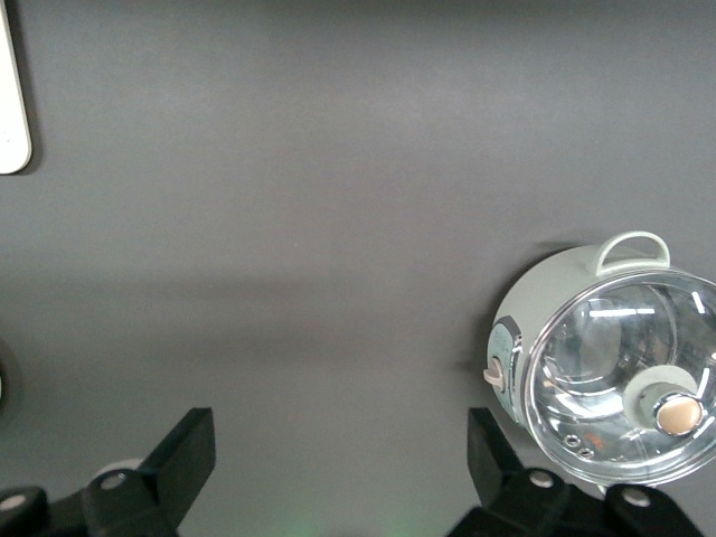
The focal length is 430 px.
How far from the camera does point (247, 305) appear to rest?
0.564 meters

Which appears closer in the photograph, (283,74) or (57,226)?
(283,74)

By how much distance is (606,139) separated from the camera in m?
0.509

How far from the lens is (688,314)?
0.456 metres

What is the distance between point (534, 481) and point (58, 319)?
2.116 feet

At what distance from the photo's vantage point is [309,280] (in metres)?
0.555

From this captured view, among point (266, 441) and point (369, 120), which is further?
point (266, 441)

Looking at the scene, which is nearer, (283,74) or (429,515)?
(283,74)

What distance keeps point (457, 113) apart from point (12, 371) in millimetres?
679

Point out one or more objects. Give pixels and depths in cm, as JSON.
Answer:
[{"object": "pot lid", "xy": [628, 380], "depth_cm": 41.6}]

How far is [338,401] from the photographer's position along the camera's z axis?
59.7cm

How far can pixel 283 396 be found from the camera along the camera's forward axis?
0.596 m

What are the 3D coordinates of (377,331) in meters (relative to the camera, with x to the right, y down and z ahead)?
(0.022, 0.081, 0.571)

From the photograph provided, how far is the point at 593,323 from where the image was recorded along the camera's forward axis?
51.5 centimetres

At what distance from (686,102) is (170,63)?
0.599 meters

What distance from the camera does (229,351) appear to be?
0.580 m

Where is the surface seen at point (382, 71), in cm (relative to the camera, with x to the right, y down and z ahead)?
(2.4, -22.8, 49.4)

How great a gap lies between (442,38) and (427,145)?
118 mm
